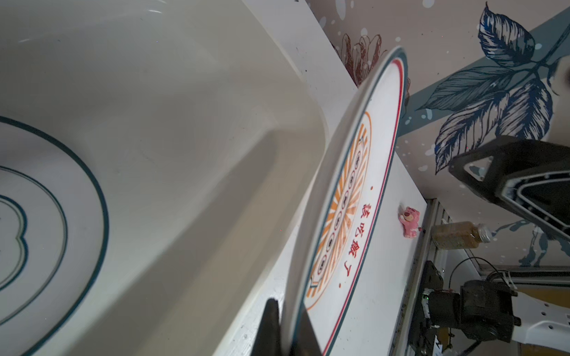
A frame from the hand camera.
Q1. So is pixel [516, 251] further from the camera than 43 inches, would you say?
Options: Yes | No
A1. No

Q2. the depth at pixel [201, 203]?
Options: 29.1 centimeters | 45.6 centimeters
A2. 29.1 centimeters

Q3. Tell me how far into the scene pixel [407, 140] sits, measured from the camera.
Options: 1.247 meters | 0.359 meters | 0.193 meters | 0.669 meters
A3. 0.669 meters

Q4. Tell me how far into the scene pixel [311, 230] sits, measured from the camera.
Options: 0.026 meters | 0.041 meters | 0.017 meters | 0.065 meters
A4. 0.065 meters

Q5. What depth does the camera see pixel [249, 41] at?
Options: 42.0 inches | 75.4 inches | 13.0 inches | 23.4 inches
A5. 13.0 inches

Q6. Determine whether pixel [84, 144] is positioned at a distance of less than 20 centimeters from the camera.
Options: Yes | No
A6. No

